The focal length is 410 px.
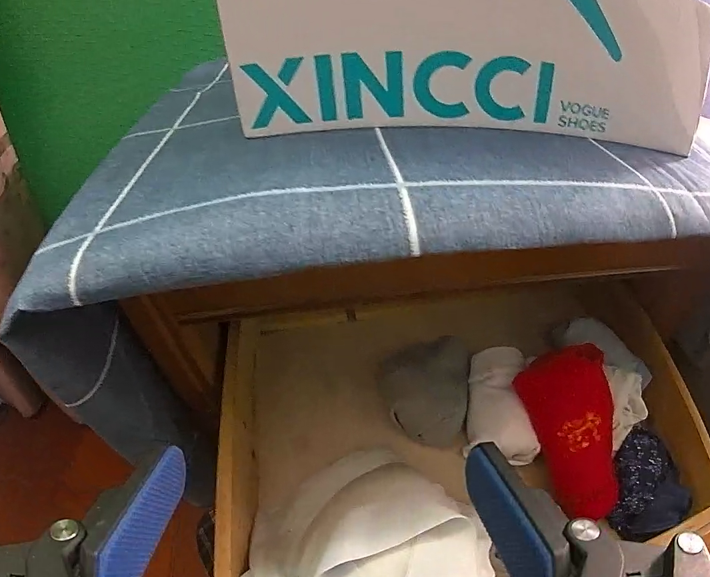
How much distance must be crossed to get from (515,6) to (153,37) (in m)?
0.49

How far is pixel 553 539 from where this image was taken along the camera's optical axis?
0.06 m

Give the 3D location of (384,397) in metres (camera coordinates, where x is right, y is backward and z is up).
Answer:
(0.024, -0.320, -0.087)

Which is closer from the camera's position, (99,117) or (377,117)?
(377,117)

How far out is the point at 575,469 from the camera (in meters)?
0.23

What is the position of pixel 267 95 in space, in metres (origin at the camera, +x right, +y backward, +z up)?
(-0.043, -0.192, 0.101)

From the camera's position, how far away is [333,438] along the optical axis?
1.021 feet

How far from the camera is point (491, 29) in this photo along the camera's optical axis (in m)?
0.16

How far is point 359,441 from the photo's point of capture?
0.31m

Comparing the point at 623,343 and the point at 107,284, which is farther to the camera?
the point at 623,343

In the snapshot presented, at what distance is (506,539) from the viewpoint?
0.08 m

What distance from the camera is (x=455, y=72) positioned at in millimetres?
182

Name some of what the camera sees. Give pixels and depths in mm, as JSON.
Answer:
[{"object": "blue checked cloth", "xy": [265, 203], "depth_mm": 148}, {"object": "open wooden drawer", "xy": [238, 469], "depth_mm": 241}, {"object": "white shoebox", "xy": [465, 36], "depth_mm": 167}]

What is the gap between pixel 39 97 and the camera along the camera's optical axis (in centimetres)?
43.7

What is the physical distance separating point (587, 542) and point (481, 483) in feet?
0.13

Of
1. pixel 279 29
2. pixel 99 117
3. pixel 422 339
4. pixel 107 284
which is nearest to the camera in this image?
pixel 107 284

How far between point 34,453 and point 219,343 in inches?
24.09

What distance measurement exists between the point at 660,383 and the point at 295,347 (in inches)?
13.21
